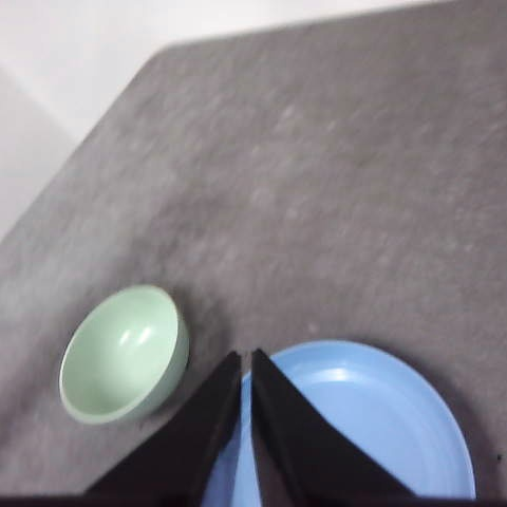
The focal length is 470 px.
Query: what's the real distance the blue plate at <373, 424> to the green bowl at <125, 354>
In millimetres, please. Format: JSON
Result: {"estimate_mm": 272}
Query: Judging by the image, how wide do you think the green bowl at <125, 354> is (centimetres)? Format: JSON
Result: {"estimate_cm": 13.5}
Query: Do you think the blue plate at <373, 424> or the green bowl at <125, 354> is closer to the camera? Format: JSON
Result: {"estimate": "blue plate"}
